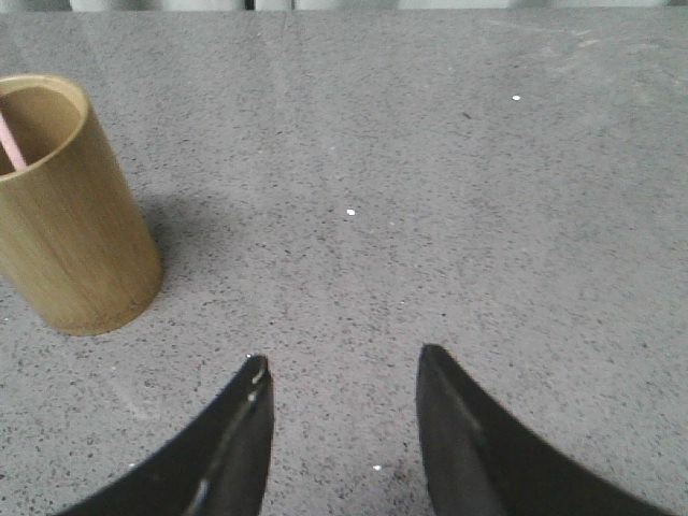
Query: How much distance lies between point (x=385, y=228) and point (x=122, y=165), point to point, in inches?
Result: Roughly 8.4in.
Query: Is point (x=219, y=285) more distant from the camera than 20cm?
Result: Yep.
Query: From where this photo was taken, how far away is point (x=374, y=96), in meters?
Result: 0.479m or so.
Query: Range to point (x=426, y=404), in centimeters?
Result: That's 10.4cm.
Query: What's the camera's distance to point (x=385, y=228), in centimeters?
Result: Roughly 37.8cm from the viewpoint.
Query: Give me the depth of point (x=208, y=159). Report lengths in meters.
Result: Looks like 0.423m.
